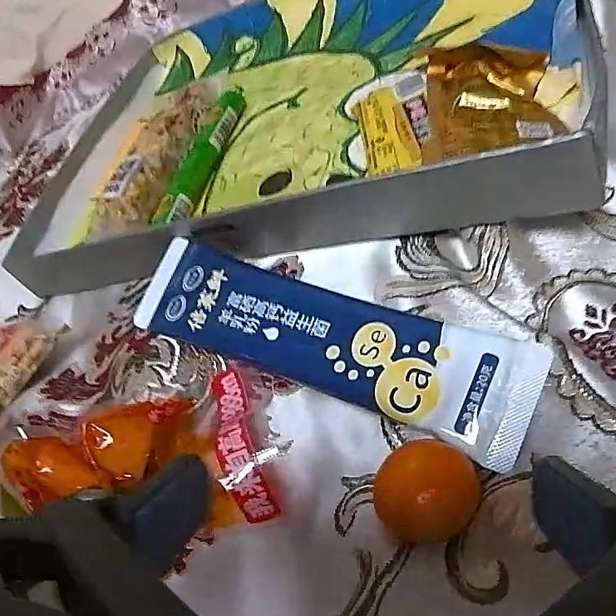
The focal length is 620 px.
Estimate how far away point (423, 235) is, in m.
0.260
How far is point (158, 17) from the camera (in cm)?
49.5
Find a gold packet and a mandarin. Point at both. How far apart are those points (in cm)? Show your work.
Gold packet: pixel (480, 87), depth ≈ 26.5 cm
Mandarin: pixel (425, 492), depth ≈ 18.8 cm
Offset in the image plane ≈ 16.1 cm
Depth offset = 26.5 - 18.8 = 7.7 cm
Straight-line distance = sqrt(offset in the image plane^2 + depth offset^2) = sqrt(16.1^2 + 7.7^2) = 17.8 cm
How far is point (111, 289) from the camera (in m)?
0.338
